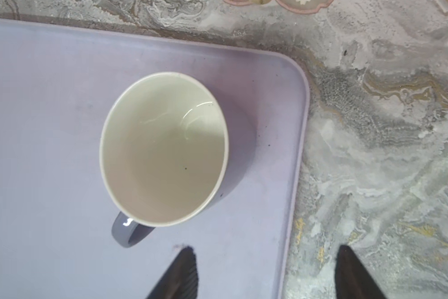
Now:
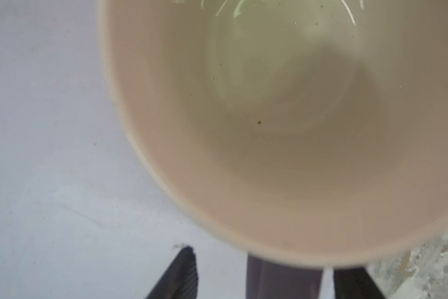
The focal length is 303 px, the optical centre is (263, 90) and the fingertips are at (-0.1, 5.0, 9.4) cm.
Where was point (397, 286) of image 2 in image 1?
[319, 269]
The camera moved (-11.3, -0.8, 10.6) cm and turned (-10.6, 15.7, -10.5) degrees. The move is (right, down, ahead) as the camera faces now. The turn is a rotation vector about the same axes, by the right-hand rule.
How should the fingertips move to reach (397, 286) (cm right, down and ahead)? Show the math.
Same point in image 1: (319, 269)
Lens distortion: small
Corrected for the turn = (319, 269) rotated by (10.6, -15.7, 10.5) degrees = (208, 199)
Parallax in x = 208 - 397 = -189 px
Pixels from centre = 208 - 263 = -55 px
Depth = (focal length × move right - pixels from centre × move ahead) / parallax = (303 × (-11.3) - (-55) × 10.6) / (-189) = (-3423.9 - (-583)) / (-189) = -2840.9 / (-189) = 15.0 cm
Right of the camera ≈ 6.6 cm
Down from the camera ≈ 9.1 cm
Offset = (right, down, depth) - fingertips = (6.6, 9.1, 15.0) - (-0.1, 5.0, 9.4) = (6.7, 4.1, 5.6) cm
Would closing now pinch that exact spot? no
